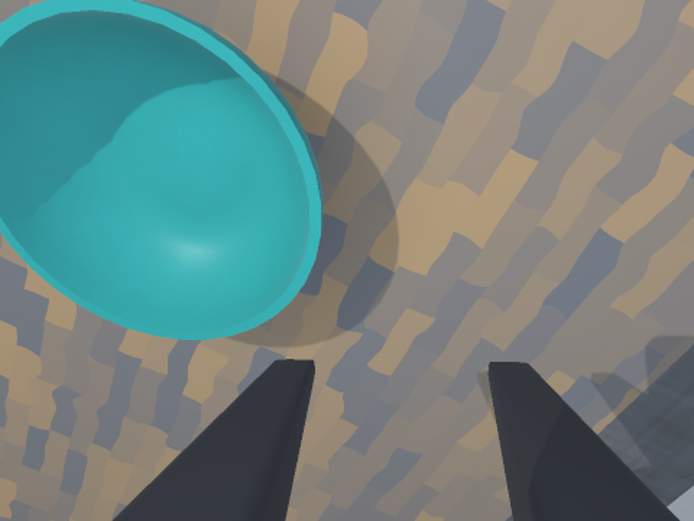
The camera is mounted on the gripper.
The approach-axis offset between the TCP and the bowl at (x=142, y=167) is 80 millimetres.
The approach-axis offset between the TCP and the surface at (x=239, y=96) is 72 millimetres.
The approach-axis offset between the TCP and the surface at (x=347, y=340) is 83 millimetres.
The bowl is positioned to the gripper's left.
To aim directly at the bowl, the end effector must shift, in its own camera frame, up.
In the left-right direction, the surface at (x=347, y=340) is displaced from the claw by 21 millimetres left.
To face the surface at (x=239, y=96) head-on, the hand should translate 45 millimetres left and 37 millimetres up.
